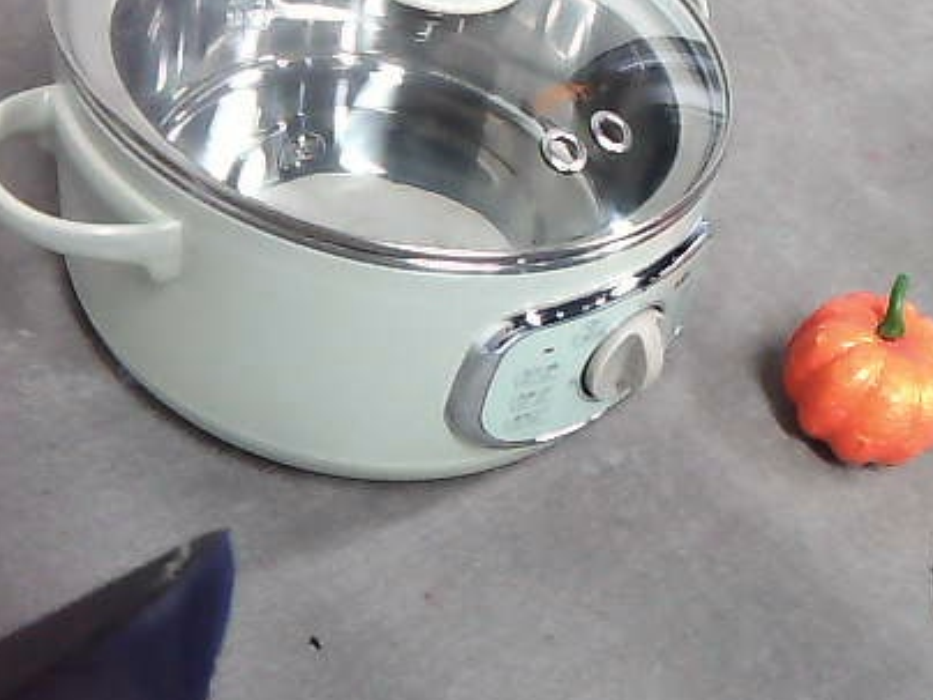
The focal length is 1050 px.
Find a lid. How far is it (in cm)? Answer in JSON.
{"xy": [534, 132], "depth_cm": 47.7}
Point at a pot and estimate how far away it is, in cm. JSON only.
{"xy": [379, 121], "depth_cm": 48.8}
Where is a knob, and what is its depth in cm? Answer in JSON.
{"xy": [627, 363], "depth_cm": 37.5}
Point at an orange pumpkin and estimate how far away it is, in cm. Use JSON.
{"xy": [874, 368], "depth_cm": 45.0}
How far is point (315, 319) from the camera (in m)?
0.324
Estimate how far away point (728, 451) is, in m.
0.472
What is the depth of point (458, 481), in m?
0.424
